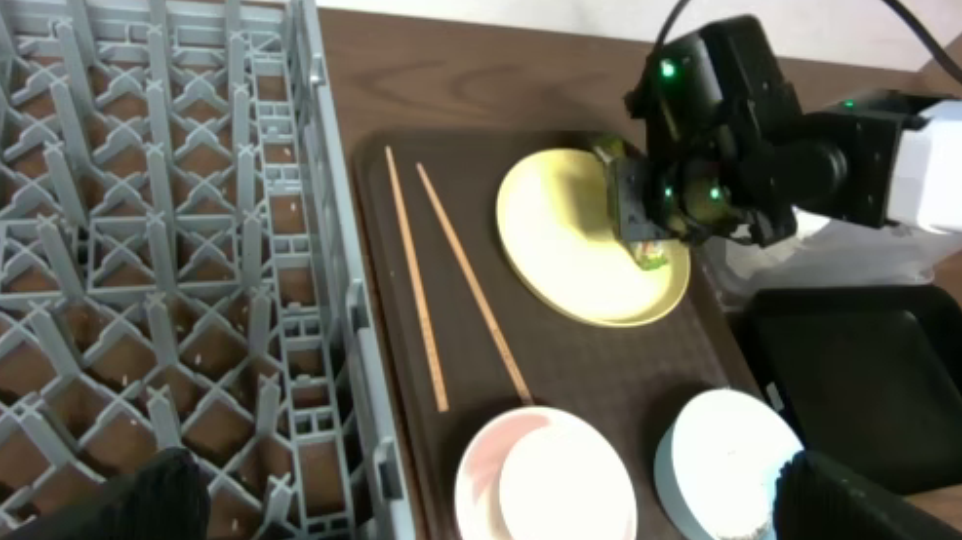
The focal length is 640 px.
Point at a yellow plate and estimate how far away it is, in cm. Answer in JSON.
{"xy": [566, 254], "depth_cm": 55.8}
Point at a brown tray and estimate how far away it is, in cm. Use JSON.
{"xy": [619, 377], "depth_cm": 51.1}
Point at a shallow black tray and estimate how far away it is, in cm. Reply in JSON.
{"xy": [871, 359], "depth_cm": 61.0}
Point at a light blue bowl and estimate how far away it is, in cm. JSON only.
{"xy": [722, 410], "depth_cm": 48.8}
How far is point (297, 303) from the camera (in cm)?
44.9
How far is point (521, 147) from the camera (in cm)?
60.8
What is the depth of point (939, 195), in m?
0.30
